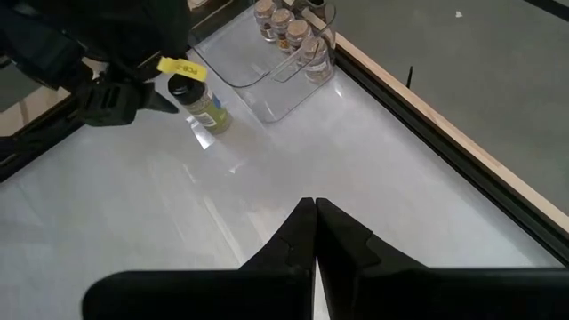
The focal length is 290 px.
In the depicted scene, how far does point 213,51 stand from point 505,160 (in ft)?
3.958

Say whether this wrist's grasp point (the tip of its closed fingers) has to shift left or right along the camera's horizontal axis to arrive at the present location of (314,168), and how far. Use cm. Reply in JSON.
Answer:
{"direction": "right", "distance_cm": 2.7}

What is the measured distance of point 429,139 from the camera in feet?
1.198

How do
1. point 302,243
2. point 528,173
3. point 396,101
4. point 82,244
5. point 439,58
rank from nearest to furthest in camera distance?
1. point 302,243
2. point 396,101
3. point 82,244
4. point 528,173
5. point 439,58

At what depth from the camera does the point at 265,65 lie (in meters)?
0.494

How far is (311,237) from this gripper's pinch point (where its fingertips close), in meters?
0.039

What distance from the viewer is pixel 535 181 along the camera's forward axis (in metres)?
1.093

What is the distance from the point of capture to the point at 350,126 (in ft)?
1.342

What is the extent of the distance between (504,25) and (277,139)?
156.7 centimetres

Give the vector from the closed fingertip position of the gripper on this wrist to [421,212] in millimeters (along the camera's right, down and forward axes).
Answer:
(151, 42, 232)

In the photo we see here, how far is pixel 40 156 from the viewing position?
0.542 m

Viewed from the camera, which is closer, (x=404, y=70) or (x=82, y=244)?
(x=82, y=244)

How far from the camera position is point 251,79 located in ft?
1.604

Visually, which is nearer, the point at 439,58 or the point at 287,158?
the point at 287,158

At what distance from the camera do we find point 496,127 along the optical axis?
1.209 m

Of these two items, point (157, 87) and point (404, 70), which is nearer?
point (157, 87)

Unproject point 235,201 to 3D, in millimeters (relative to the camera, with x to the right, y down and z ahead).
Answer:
(-73, 57, 406)

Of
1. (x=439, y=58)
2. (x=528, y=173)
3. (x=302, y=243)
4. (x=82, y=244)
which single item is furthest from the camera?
(x=439, y=58)

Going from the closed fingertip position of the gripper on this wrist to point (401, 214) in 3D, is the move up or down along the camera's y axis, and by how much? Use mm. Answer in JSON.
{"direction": "down", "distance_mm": 46}

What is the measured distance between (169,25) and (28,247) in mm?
456

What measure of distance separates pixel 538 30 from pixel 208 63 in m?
1.602

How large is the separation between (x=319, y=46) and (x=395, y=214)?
0.244m

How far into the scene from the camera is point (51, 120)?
552 mm

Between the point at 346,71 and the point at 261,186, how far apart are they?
218 mm

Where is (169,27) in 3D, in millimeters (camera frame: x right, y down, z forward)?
(-106, -121, 258)

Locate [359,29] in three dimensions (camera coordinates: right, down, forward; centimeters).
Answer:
(40.7, -73.3, 159.9)

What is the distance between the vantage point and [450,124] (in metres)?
0.369
